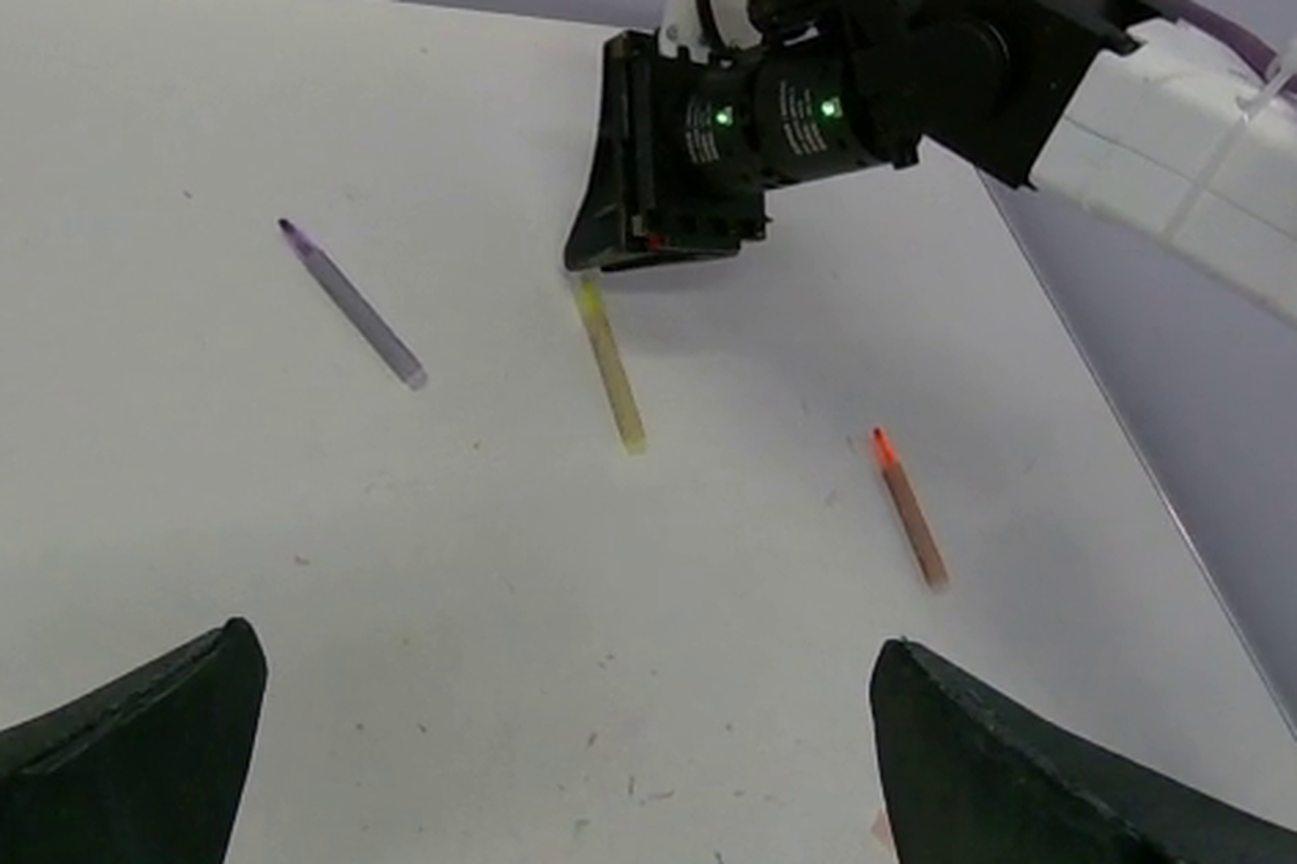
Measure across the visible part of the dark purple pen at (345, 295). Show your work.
Actual size ~ 10.7 cm
Opposite edges: (281, 220), (422, 385)
Apparent size = sqrt((422 - 281)**2 + (385 - 220)**2) = 217 px
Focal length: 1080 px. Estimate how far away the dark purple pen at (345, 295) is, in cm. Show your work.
Depth = focal length * actual size / apparent size = 1080 * 10.7 / 217 = 53.3 cm
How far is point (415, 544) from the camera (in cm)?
48.3
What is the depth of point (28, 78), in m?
0.498
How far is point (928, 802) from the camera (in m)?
0.123
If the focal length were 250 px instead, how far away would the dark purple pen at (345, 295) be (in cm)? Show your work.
Depth = focal length * actual size / apparent size = 250 * 10.7 / 217 = 12.3 cm
